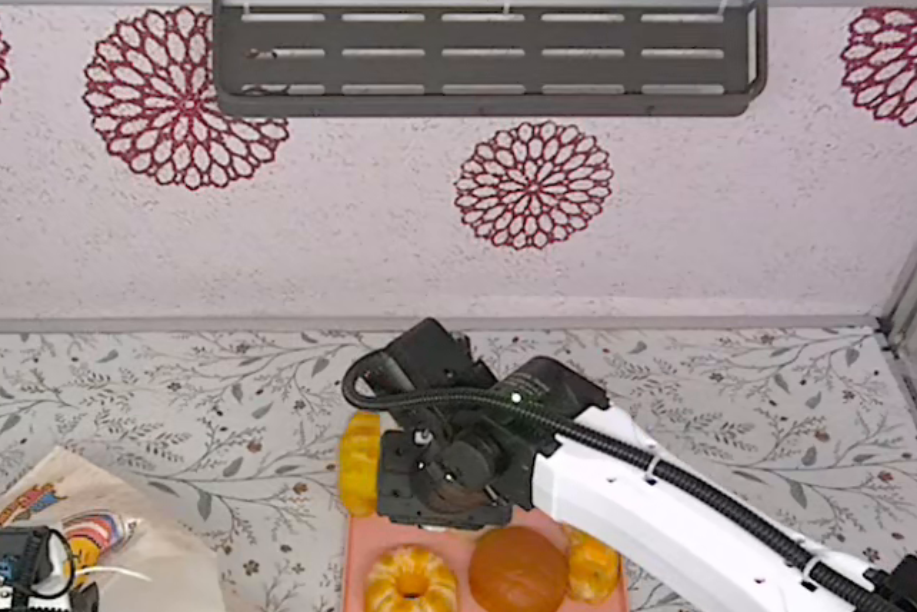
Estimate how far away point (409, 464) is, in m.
0.793
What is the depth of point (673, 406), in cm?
116.9
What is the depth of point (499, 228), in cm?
119.9
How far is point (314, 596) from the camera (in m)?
1.018
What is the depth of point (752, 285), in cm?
125.5
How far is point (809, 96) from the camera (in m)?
1.064
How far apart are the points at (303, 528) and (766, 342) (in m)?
0.589
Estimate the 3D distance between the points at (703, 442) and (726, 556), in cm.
62.7
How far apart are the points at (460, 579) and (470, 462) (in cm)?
40.1
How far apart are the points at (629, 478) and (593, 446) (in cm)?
2.8
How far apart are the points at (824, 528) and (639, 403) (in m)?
0.230
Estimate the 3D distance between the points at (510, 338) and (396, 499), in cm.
49.7
